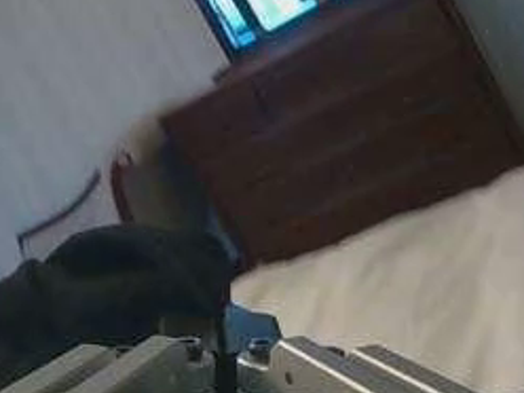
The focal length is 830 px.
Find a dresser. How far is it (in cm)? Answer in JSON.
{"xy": [364, 119], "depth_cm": 292.6}
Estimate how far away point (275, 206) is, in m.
3.135
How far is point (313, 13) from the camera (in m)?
3.321
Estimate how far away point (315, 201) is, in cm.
307.9
